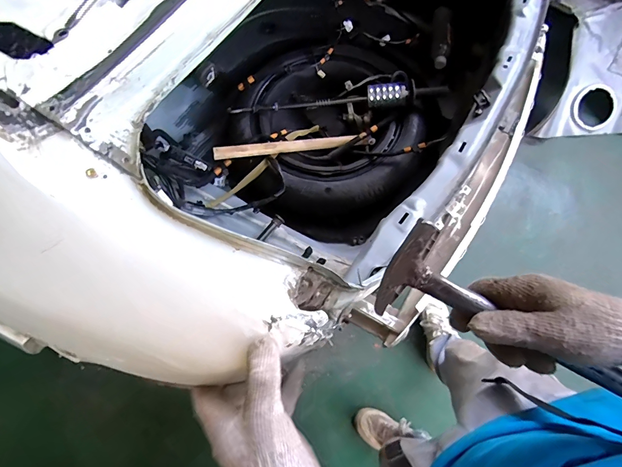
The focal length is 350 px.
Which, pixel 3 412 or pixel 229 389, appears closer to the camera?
pixel 229 389

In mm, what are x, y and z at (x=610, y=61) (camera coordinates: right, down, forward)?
(1227, -705, 1445)

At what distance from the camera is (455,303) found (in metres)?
0.319

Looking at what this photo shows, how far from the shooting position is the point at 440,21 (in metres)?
1.021

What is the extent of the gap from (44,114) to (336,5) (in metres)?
1.081

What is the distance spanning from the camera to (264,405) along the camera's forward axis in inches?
10.99

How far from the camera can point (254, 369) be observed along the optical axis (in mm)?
292

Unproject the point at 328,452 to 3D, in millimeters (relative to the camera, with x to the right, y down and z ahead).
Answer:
(57, 699, 1123)

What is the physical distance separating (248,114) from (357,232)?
0.469 m

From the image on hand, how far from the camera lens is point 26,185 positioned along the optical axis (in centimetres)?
31.7

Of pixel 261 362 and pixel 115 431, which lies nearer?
pixel 261 362

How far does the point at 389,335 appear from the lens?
810 millimetres

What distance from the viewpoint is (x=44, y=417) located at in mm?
1241

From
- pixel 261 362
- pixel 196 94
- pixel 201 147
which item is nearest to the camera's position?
pixel 261 362

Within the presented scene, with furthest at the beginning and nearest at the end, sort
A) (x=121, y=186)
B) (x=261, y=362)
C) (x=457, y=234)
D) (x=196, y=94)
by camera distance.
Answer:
(x=196, y=94), (x=457, y=234), (x=121, y=186), (x=261, y=362)

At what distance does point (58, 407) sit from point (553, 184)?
2.084 m

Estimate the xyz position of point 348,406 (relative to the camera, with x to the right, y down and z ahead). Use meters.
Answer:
(0.128, 0.592, 1.205)

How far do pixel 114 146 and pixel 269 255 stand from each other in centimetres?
19.6

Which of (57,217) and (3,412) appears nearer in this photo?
(57,217)

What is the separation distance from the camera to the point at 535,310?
0.297 metres

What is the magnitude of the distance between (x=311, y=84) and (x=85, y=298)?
37.21 inches

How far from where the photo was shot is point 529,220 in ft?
4.650

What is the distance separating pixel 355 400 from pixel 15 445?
1183 mm
